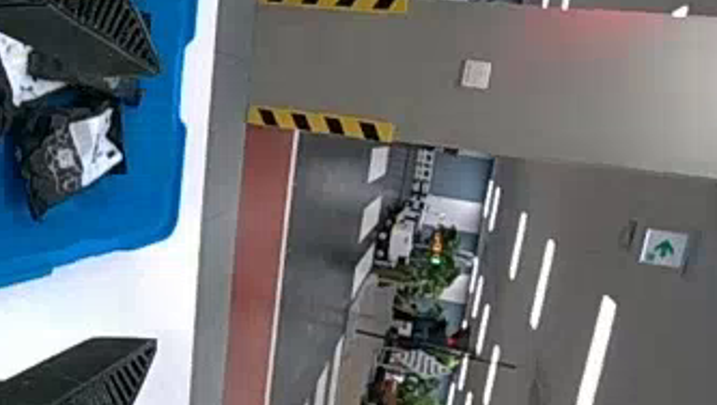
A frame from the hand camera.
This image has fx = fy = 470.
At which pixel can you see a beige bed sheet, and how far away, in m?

Beige bed sheet not found

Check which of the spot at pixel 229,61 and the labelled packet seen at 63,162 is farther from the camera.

The spot at pixel 229,61

